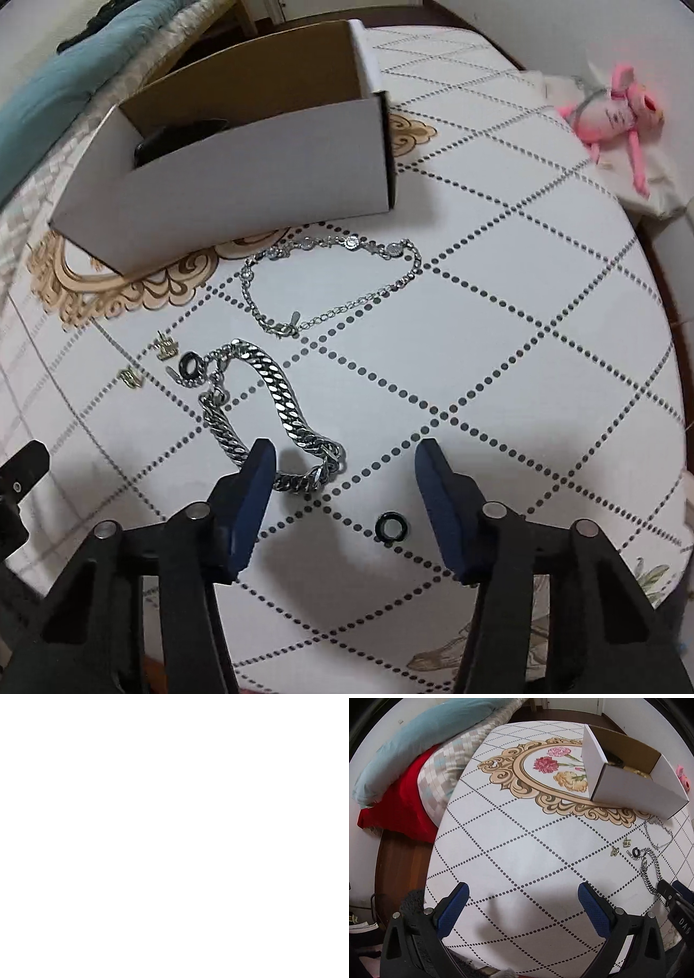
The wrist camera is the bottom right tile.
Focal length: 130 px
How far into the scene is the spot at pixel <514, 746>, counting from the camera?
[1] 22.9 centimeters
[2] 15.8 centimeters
1
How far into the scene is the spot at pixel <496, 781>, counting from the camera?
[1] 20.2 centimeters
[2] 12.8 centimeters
1
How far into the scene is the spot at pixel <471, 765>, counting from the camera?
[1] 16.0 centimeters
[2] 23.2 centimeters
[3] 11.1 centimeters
2
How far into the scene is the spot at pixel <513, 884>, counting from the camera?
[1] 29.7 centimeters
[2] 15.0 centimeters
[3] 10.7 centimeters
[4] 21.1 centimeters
2
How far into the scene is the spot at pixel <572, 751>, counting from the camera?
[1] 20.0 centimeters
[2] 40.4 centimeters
1
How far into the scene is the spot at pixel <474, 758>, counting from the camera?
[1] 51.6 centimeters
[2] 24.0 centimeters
2
